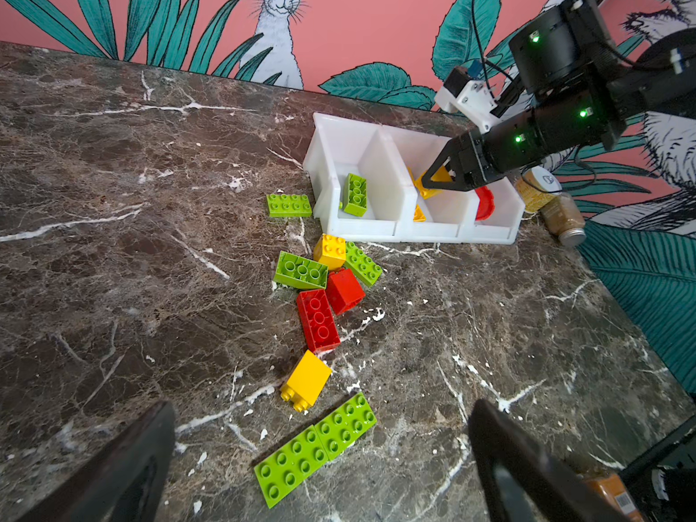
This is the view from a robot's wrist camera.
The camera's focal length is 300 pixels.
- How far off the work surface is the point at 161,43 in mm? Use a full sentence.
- Relative to the work surface, the height of the point at 161,43 is 18 mm.
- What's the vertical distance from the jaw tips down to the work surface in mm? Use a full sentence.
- To bring its tips level with the work surface, the hand must descend 230 mm.
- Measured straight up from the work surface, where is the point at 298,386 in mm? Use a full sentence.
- Relative to the work surface, the height of the point at 298,386 is 31 mm.
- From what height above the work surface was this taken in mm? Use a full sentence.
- The lens's height over the work surface is 331 mm.
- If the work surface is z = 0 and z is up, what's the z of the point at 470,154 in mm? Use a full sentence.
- The point at 470,154 is 157 mm above the work surface.
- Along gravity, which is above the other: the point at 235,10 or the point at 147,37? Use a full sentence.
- Of the point at 235,10 and the point at 147,37, the point at 235,10 is higher.
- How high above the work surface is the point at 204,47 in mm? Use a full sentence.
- The point at 204,47 is 25 mm above the work surface.
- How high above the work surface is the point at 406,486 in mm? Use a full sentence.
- Relative to the work surface, the height of the point at 406,486 is 0 mm.
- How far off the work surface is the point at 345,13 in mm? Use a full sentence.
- The point at 345,13 is 126 mm above the work surface.
